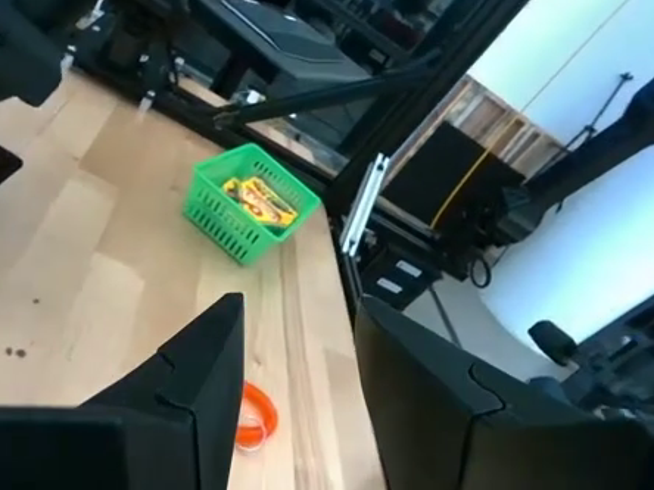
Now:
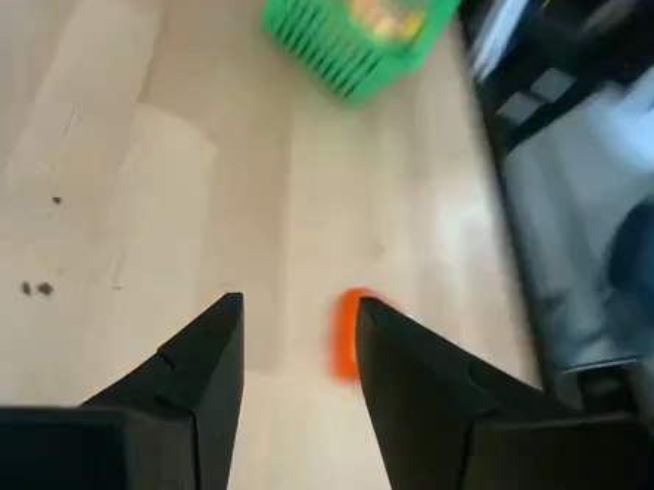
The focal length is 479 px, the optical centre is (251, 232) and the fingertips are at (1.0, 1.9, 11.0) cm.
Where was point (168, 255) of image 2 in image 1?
[106, 344]
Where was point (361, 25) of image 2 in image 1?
[246, 214]
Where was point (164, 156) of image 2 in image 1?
[108, 284]
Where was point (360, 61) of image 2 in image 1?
[248, 237]
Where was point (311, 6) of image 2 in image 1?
[215, 201]
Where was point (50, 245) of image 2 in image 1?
[28, 326]
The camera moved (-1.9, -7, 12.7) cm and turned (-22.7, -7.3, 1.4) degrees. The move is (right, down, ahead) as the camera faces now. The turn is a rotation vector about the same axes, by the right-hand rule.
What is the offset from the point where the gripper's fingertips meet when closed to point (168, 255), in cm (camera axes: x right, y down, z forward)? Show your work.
Same point in image 1: (106, 344)
Lens distortion: small
With the camera's turn undone = (106, 344) rotated by (22.7, 7.3, -1.4) degrees = (173, 153)
Parallax in y = 153 - 255 = -102 px
Pixels from centre = 153 - 232 = -79 px
Depth = (focal length * move down - pixels from centre * move ahead) / parallax = (479 * (-7) - (-79) * 12.7) / (-102) = (-3353 - (-1003.3)) / (-102) = -2349.7 / (-102) = 23.0 cm
Right of the camera = (x - centre x) * depth / focal length = (168 - 251) * 23.0 / 479 = -4.0 cm
Down from the camera = (y - centre y) * depth / focal length = (255 - 232) * 23.0 / 479 = 1.1 cm
Offset = (right, down, depth) - fingertips = (-4.0, 1.1, 23.0) - (1.0, 1.9, 11.0) = (-5.0, -0.8, 12.0) cm
Would the fingertips close on that exact spot? no
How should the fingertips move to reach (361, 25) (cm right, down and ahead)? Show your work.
Same point in image 1: (246, 214)
Lens distortion: small
With the camera's turn undone = (246, 214) rotated by (22.7, 7.3, -1.4) degrees = (308, 8)
Parallax in x = 308 - 361 = -53 px
Pixels from centre = 308 - 251 = 57 px
Depth = (focal length * move right - pixels from centre * move ahead) / parallax = (479 * (-1.9) - 57 * 12.7) / (-53) = (-910.1 - 723.9) / (-53) = -1634 / (-53) = 30.8 cm
Right of the camera = (x - centre x) * depth / focal length = (361 - 251) * 30.8 / 479 = 7.1 cm
Down from the camera = (y - centre y) * depth / focal length = (25 - 232) * 30.8 / 479 = -13.3 cm
Offset = (right, down, depth) - fingertips = (7.1, -13.3, 30.8) - (1.0, 1.9, 11.0) = (6.1, -15.2, 19.8) cm
Would the fingertips close on that exact spot? no
